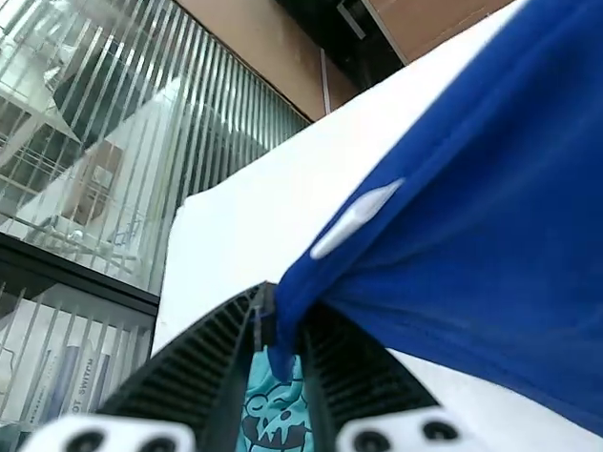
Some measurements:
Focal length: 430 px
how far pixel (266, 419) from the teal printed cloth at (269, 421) 0.9cm
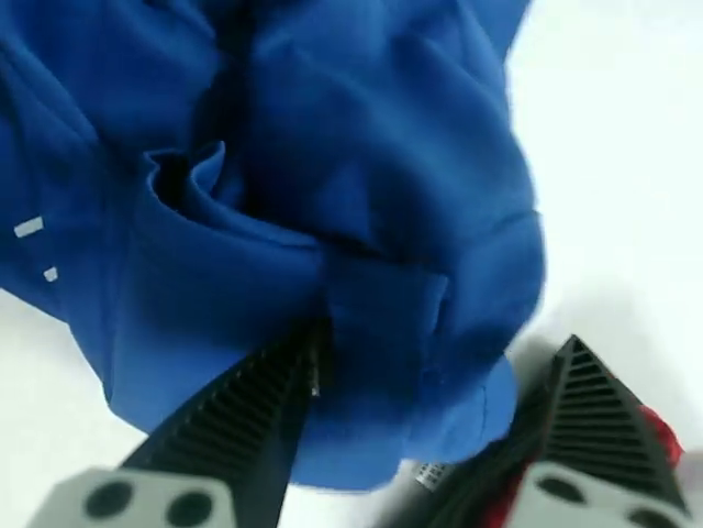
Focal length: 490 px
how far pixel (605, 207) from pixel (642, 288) 4.4cm
